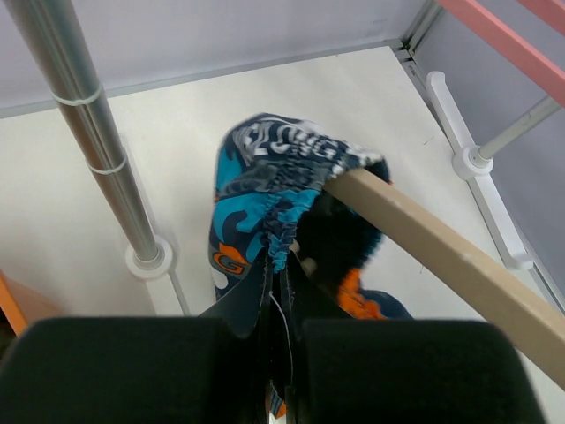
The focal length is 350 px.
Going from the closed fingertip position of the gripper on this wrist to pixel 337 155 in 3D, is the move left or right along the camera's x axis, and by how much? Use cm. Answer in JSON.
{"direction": "right", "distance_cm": 2.2}

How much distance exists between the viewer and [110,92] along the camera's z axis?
51.7 cm

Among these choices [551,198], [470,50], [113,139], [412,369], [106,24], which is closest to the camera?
[412,369]

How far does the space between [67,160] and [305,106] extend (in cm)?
36.6

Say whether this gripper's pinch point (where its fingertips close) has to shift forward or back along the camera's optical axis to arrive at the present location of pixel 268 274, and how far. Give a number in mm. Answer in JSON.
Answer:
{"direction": "back", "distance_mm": 37}

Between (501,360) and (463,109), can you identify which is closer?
(501,360)

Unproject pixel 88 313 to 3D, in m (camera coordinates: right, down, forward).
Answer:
(-0.229, 0.115, 0.400)

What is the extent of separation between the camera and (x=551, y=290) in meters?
0.548

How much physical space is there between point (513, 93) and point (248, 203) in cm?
61.4

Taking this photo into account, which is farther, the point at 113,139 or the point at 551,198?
the point at 551,198

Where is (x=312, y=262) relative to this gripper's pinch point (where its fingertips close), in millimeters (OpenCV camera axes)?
(15, 2, 9)

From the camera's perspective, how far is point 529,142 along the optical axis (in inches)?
21.91

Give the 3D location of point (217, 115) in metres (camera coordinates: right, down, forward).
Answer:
(-0.103, -0.156, 0.537)

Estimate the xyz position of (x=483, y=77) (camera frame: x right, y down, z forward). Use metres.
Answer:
(0.352, -0.243, 0.601)

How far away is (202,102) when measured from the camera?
0.540 metres

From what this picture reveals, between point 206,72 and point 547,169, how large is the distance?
0.572 m

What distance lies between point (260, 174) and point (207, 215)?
35.7 centimetres

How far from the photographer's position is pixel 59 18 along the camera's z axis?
0.121m

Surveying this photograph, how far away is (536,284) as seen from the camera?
534mm

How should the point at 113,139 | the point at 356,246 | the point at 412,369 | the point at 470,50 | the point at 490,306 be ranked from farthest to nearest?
the point at 470,50
the point at 113,139
the point at 356,246
the point at 490,306
the point at 412,369

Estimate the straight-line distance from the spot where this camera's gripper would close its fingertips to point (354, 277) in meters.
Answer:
0.036

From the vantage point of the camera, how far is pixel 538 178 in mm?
557

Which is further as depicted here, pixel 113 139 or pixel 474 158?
pixel 474 158

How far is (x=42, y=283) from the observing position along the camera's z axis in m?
0.402

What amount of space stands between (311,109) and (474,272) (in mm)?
510

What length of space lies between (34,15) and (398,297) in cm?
47.8

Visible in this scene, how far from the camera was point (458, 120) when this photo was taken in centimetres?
60.0
